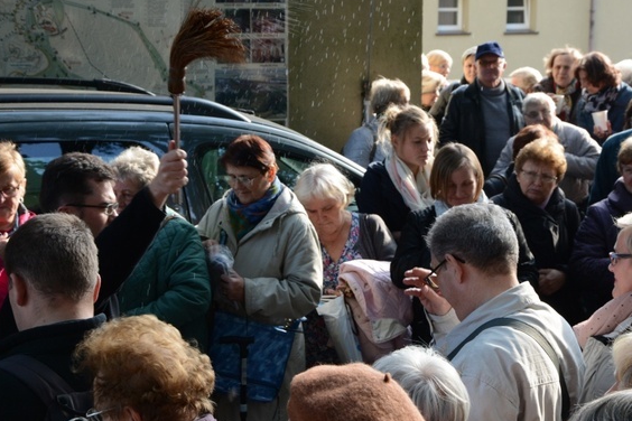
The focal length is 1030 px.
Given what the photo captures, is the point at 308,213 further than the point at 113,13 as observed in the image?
No

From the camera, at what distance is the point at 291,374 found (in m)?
4.81

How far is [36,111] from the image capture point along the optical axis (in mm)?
5436

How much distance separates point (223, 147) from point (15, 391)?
2.92 meters

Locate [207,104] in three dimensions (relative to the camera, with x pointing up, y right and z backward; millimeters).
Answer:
(673, -686, -6541)

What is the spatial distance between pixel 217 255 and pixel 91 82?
3046 mm

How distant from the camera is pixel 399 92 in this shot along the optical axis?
7903 millimetres

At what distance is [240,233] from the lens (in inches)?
193

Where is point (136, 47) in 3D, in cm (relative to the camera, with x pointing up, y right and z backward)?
(149, -164, -943)

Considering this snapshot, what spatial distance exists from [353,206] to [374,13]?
167 inches

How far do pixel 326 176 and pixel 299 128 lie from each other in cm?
472

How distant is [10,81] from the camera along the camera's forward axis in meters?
7.28

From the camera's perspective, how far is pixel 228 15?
9571 millimetres

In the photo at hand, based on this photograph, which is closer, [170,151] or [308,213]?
[170,151]

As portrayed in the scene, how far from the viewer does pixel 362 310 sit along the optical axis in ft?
16.5

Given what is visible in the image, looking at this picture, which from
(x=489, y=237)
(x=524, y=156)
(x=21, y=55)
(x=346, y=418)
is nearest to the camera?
(x=346, y=418)

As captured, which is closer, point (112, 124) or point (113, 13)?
point (112, 124)

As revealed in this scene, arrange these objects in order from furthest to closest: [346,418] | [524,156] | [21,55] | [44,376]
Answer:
[21,55] > [524,156] > [44,376] > [346,418]

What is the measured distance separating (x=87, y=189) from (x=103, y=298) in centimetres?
59

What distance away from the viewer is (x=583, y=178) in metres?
7.43

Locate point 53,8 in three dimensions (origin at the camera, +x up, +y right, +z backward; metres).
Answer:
(1.81, -2.35, -9.24)

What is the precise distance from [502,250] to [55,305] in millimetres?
1589

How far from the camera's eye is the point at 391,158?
615 cm
